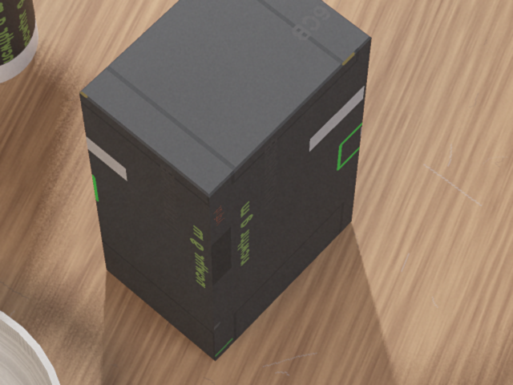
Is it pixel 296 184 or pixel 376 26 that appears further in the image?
pixel 376 26

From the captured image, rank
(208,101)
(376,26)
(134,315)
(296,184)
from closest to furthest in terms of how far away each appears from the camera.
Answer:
(208,101) → (296,184) → (134,315) → (376,26)

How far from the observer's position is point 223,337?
0.849 m

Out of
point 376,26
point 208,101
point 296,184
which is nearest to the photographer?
point 208,101

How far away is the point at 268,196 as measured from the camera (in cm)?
77.4

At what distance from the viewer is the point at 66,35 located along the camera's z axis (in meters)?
0.940

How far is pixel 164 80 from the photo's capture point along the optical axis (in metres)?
0.742

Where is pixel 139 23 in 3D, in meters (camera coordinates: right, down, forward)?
(-0.056, -0.082, 0.944)

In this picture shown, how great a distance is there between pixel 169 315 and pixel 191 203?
136 mm

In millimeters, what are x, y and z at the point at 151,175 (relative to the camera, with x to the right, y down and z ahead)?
(-40, -7, 748)

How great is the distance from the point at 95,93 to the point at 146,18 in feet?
0.694

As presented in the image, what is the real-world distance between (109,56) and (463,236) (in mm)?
191

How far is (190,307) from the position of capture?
83.3 centimetres

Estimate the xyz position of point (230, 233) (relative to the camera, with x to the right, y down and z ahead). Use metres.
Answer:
(-0.010, 0.016, 0.766)

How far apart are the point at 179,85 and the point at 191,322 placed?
144 mm

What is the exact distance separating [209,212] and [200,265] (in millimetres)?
56

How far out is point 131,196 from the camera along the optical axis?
78.4cm

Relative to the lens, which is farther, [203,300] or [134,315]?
[134,315]

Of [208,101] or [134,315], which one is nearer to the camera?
[208,101]

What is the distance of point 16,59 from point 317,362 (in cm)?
20.4

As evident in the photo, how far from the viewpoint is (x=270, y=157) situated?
74.6cm

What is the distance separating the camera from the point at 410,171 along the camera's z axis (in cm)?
90.8

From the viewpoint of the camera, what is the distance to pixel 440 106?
3.030ft
